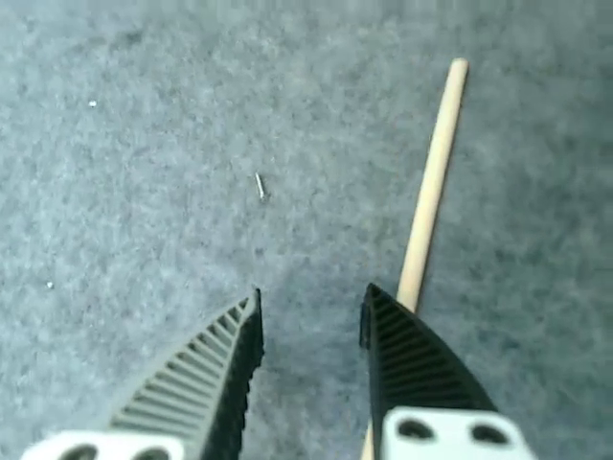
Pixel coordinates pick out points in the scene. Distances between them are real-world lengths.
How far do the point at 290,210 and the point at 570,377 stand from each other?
0.276 feet

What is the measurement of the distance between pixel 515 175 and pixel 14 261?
0.17m

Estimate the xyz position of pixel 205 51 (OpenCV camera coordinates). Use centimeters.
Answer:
(-3.3, -5.8, 14.1)

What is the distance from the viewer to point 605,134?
0.358ft

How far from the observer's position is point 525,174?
0.371 feet

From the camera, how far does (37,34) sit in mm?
159

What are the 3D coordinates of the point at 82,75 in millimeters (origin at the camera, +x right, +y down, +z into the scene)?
(-78, -55, 152)

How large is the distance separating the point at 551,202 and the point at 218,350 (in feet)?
0.29

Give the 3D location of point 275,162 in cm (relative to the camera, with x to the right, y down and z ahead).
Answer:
(-0.9, -2.1, 13.2)

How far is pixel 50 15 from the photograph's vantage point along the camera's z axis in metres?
0.16

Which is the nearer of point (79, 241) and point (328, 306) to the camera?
point (328, 306)

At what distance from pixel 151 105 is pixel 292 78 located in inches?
1.93

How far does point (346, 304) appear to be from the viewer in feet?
0.40

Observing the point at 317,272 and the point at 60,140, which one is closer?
the point at 317,272

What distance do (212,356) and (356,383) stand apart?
0.04m

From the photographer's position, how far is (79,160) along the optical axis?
15.0 centimetres

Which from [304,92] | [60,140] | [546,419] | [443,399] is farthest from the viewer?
[60,140]

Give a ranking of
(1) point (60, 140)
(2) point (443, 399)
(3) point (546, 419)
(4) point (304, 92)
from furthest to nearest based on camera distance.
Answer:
(1) point (60, 140), (4) point (304, 92), (3) point (546, 419), (2) point (443, 399)

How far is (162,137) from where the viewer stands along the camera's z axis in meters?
0.14

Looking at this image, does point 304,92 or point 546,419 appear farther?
point 304,92

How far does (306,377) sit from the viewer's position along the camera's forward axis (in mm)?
124

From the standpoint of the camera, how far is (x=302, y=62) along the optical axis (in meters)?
0.13

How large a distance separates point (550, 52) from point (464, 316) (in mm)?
73
